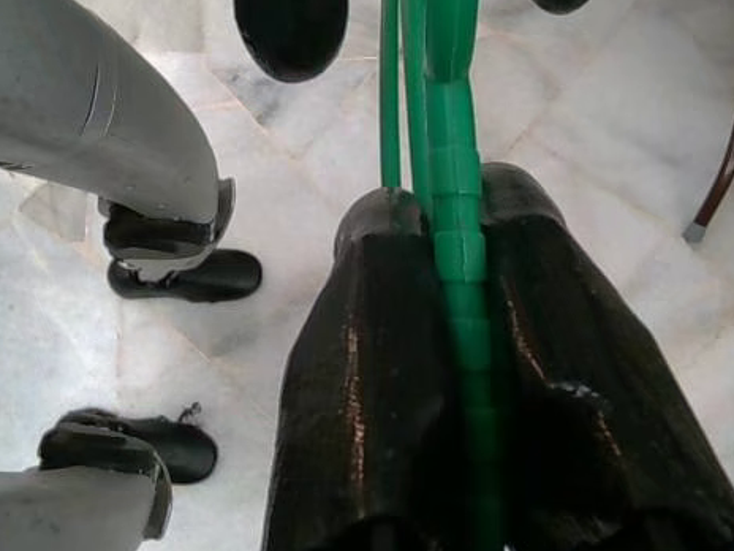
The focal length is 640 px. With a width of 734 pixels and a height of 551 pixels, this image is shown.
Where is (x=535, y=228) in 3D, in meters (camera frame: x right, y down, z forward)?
(0.019, -0.005, 0.070)

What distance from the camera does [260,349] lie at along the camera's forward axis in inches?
27.60

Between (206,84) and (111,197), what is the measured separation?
0.44 metres

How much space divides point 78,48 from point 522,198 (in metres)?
0.25

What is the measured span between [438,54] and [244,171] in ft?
2.22

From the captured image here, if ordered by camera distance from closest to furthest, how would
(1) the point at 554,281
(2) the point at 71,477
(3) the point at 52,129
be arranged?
1. (1) the point at 554,281
2. (3) the point at 52,129
3. (2) the point at 71,477

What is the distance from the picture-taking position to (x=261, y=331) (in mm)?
704

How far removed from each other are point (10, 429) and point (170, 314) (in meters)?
0.20

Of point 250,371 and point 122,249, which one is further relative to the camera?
point 250,371

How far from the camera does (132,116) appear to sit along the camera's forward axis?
0.979 ft

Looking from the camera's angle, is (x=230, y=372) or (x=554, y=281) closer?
(x=554, y=281)

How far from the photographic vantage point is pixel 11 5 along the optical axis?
0.770 feet

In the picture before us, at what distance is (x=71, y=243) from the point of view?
70.9 centimetres

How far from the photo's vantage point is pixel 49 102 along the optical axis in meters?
0.26

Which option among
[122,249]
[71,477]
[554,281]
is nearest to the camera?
[554,281]

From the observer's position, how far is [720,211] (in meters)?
0.83

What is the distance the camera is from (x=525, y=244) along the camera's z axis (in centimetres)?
6.8

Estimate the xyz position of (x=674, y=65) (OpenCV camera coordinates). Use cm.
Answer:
(42.0, -28.6, 84.1)

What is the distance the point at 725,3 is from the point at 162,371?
0.87 m

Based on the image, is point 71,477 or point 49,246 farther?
point 49,246

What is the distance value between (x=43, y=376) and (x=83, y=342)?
2.00 inches

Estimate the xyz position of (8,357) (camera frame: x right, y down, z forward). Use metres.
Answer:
(-0.376, 0.085, 0.684)

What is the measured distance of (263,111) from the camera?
750mm
